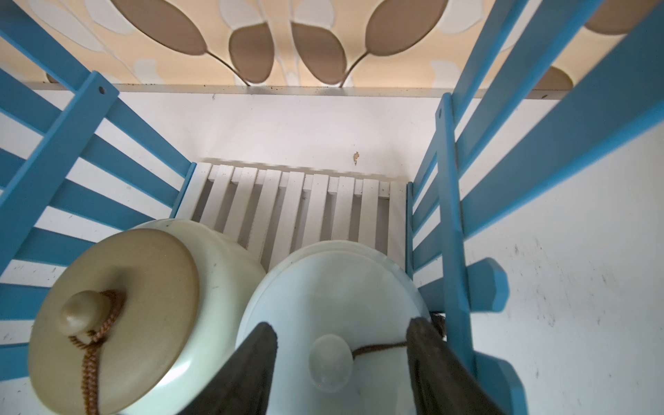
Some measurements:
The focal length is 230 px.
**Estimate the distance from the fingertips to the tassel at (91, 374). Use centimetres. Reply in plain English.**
The gap from the gripper tips to the tassel at (91, 374) is around 13.5 centimetres.

